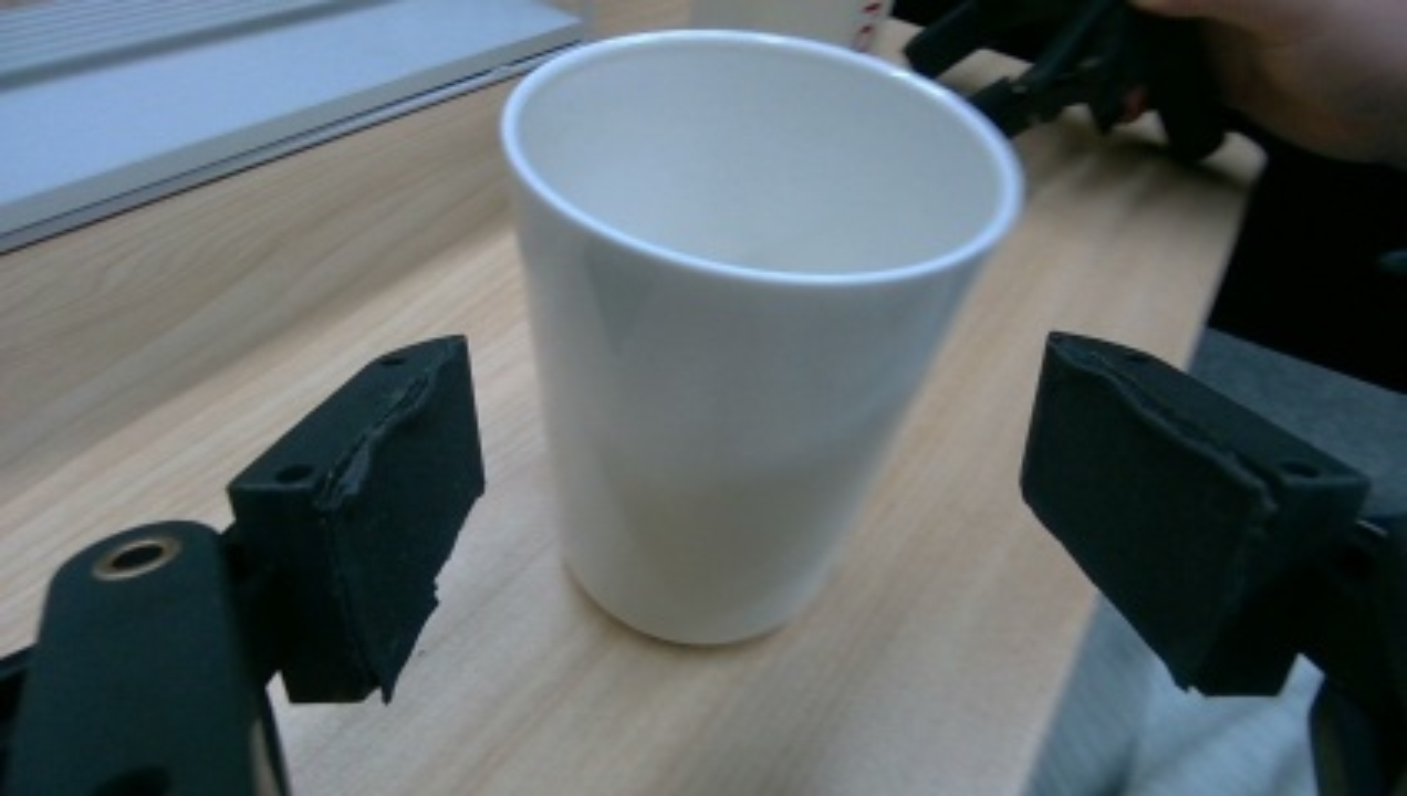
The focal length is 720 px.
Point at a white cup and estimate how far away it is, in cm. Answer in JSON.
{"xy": [768, 190], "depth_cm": 14.2}
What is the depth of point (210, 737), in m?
0.049
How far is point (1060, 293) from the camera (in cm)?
26.4
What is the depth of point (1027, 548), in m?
0.183
